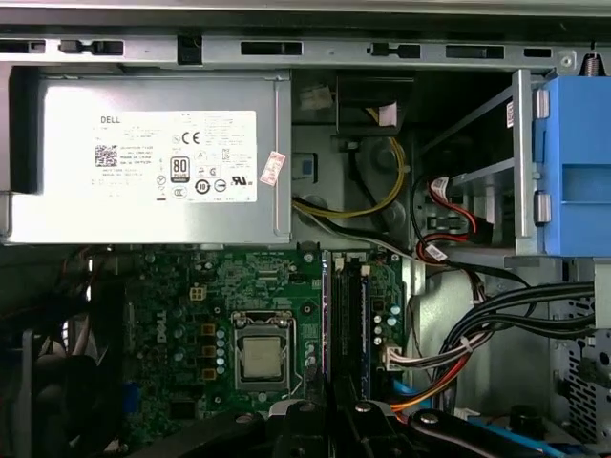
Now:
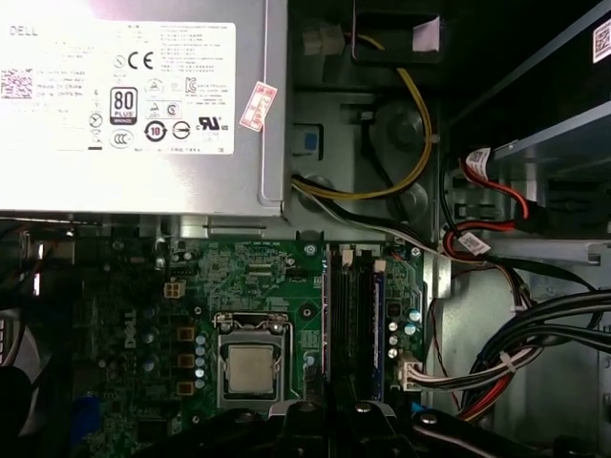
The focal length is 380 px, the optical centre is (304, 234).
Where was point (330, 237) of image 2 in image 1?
[325, 246]
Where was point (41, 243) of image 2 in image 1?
[90, 258]
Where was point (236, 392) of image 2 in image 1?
[250, 376]
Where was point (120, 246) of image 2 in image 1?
[152, 258]
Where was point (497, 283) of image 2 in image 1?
[463, 282]
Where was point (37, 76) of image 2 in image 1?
[120, 150]
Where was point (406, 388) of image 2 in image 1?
[389, 369]
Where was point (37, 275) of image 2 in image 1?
[90, 284]
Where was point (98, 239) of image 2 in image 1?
[133, 253]
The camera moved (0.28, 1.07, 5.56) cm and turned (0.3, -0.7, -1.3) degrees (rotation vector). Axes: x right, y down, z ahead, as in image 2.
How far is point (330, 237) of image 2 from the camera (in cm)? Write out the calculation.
In image 1: (325, 246)
Lens distortion: small
Corrected for the turn = (325, 246) rotated by (-0.3, 0.7, 1.3) degrees = (329, 249)
Parallax in y = 249 - 237 = 12 px
Pixels from centre = 249 - 234 = 15 px
Depth = (focal length * move down - pixels from centre * move ahead) / parallax = (380 * 1.07 - 15 * 5.56) / 12 = (406.6 - 83.4) / 12 = 323.2 / 12 = 26.9 cm
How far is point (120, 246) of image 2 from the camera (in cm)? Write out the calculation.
In image 1: (152, 258)
Lens distortion: small
Corrected for the turn = (152, 258) rotated by (-0.3, 0.7, 1.3) degrees = (157, 256)
Parallax in x = 157 - 120 = 37 px
Pixels from centre = 157 - 304 = -147 px
Depth = (focal length * move right - pixels from centre * move ahead) / parallax = (380 * 0.28 - (-147) * 5.56) / 37 = (106.4 - (-817.32)) / 37 = 923.72 / 37 = 25.0 cm
